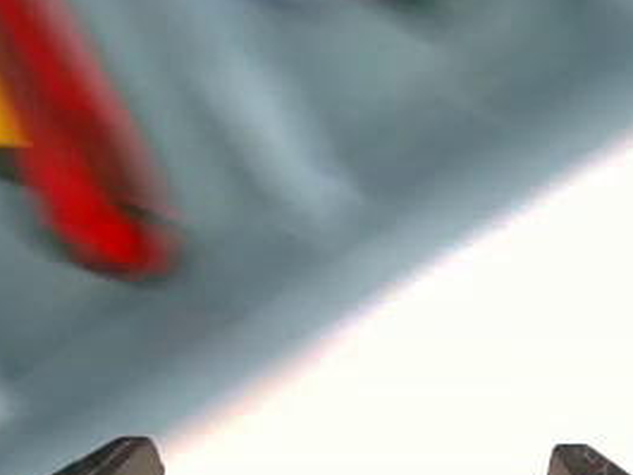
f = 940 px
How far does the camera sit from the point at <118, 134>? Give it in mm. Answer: approximately 297 mm
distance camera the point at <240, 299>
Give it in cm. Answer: approximately 25.8 cm
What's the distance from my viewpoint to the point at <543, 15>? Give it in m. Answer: approximately 0.300 m
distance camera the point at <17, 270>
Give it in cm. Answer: approximately 30.0 cm
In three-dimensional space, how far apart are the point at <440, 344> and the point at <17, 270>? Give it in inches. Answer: approximately 6.1 in
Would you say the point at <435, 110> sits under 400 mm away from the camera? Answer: yes
